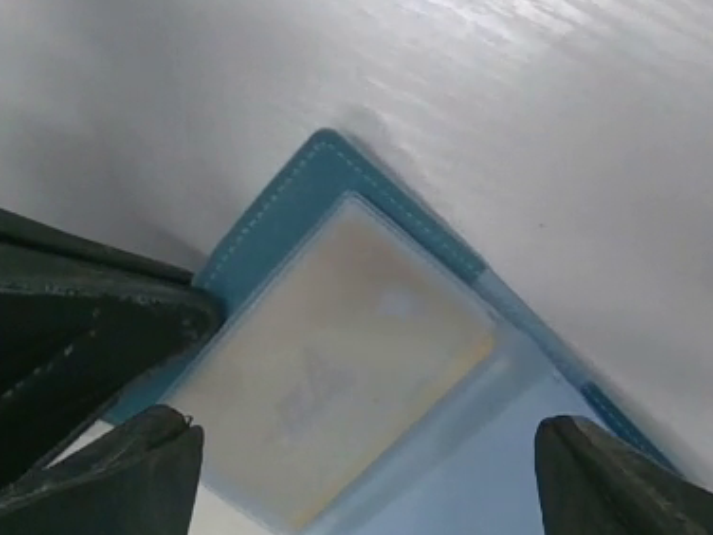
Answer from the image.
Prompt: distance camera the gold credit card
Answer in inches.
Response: Its depth is about 8.7 inches.

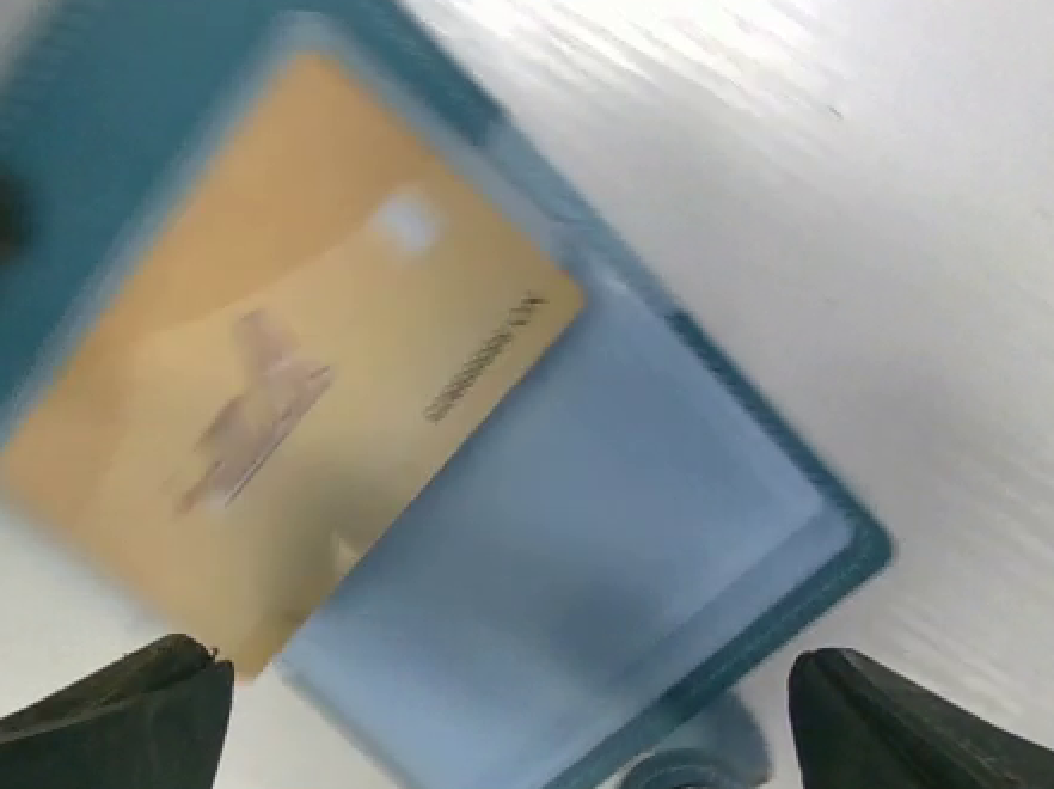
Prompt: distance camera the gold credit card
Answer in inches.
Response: Its depth is about 6.3 inches.

